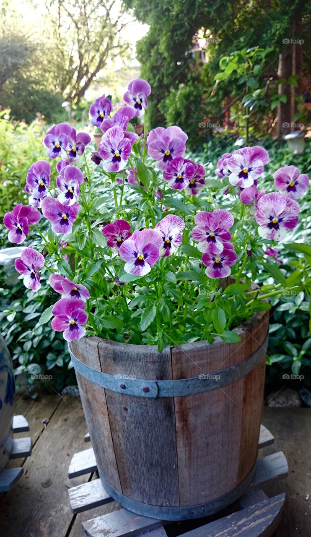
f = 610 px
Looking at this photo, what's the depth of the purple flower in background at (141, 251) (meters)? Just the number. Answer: 0.714
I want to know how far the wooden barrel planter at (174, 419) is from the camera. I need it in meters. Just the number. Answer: 0.818
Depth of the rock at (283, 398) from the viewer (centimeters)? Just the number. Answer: 126.1
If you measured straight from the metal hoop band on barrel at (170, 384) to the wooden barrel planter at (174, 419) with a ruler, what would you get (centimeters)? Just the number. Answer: 5.6
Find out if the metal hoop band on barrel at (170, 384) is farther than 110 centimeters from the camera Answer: No.
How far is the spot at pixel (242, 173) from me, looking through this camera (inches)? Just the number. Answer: 30.4
